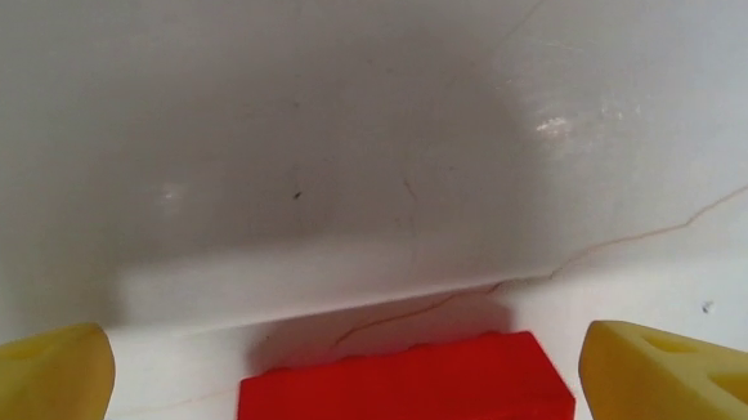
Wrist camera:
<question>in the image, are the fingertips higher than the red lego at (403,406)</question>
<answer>yes</answer>
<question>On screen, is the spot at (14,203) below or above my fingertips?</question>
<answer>above</answer>
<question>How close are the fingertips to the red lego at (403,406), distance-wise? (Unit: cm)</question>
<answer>1.6 centimeters</answer>
